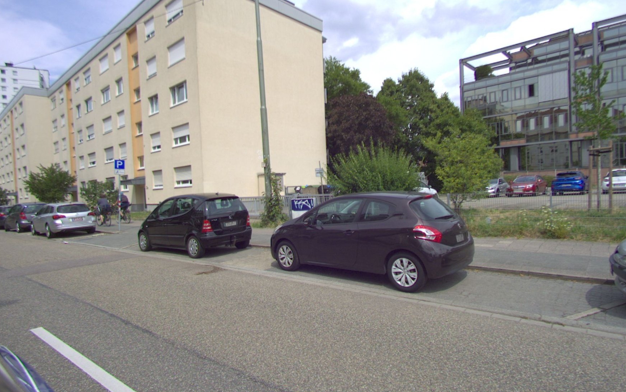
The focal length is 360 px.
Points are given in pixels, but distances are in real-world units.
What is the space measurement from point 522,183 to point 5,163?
72343 millimetres

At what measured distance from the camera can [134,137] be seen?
30020mm

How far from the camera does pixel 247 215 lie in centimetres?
946

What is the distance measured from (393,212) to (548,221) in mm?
6898

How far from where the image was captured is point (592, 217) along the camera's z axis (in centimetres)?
976

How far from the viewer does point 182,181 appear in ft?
82.2

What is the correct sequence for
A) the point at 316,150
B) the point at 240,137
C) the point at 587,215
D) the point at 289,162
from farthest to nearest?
the point at 316,150 > the point at 289,162 > the point at 240,137 > the point at 587,215

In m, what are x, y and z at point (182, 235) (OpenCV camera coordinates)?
(-3.31, 0.98, 9.07)

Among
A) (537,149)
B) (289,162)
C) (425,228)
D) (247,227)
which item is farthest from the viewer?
(537,149)

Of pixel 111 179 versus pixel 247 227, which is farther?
pixel 111 179

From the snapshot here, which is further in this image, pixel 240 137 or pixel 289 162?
pixel 289 162

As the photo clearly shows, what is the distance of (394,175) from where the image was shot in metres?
13.7

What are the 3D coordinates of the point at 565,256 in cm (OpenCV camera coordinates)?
(464, 107, 659)

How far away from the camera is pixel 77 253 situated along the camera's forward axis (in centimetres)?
1013

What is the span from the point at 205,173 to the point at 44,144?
125 ft

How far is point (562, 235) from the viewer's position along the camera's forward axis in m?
8.68

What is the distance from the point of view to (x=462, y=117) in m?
37.0

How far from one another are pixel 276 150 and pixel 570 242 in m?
21.6

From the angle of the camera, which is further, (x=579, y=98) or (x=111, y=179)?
(x=111, y=179)

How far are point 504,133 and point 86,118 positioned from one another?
47.7m

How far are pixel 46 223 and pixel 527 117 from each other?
46.5 meters

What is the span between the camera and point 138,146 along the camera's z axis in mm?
29742

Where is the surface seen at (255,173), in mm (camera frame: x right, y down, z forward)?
(-4163, -1619, 25831)
